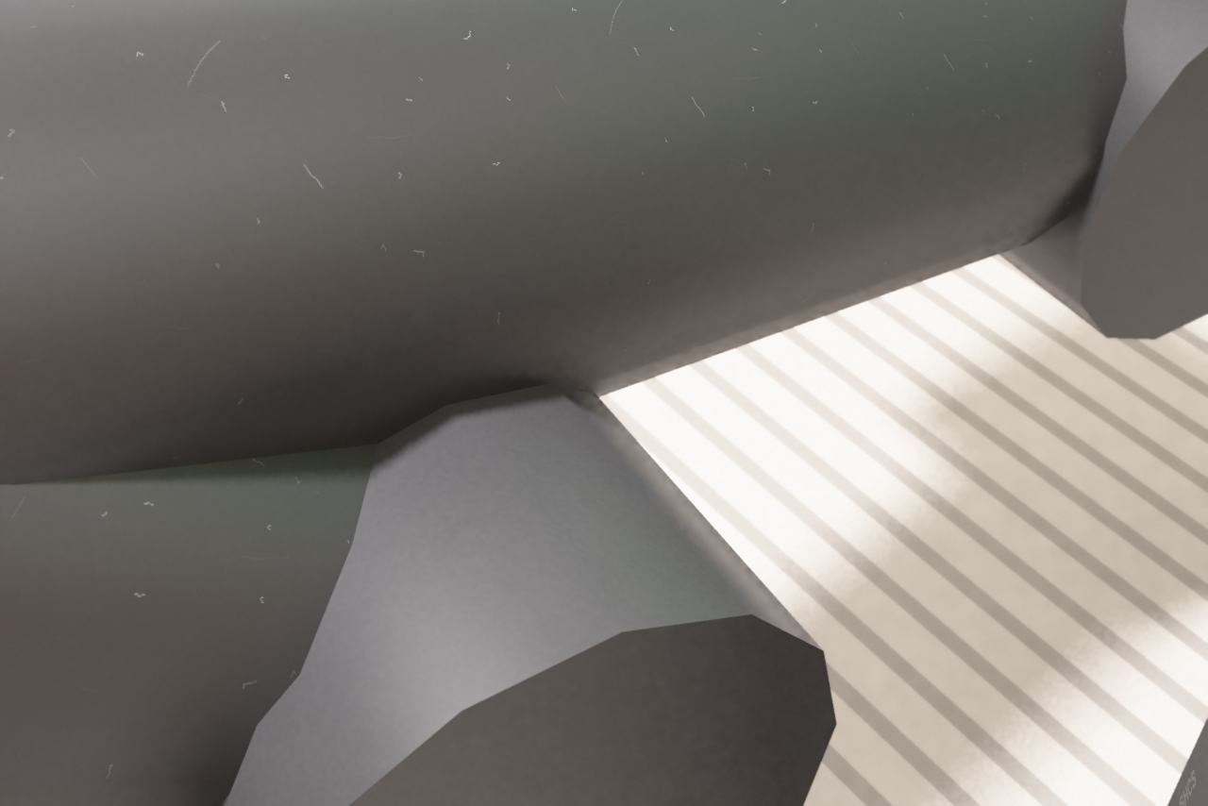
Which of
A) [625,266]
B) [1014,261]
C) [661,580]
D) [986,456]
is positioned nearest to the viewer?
[661,580]

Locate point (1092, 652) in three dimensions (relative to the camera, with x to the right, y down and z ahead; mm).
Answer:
(135, 69, 423)

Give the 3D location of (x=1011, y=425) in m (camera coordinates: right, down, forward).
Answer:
(0.130, 0.007, 0.489)

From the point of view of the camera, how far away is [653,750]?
0.534 ft

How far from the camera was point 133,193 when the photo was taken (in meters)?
0.134

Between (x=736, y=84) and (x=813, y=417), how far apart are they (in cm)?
30.7

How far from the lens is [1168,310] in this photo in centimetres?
30.5

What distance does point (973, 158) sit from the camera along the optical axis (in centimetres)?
23.2

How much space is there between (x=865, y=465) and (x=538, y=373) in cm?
31.2

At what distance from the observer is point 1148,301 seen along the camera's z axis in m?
0.298

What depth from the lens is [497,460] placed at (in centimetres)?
16.3

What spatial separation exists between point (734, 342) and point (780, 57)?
0.137 feet

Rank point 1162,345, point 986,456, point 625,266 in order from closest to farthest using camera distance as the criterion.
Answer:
point 625,266 → point 986,456 → point 1162,345

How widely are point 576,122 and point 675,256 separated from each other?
0.022 meters

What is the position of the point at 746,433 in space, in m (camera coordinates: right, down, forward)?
(0.045, 0.010, 0.486)

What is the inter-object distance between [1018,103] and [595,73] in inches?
3.55

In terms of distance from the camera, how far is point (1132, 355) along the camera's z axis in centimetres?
51.4

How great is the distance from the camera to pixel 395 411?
0.162 m

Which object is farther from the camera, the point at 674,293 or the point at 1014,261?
the point at 1014,261

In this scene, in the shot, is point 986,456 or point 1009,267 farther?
point 1009,267

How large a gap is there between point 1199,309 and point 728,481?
18.5cm

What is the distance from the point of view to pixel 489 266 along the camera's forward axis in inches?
6.40

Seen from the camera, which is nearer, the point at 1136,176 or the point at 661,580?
the point at 661,580
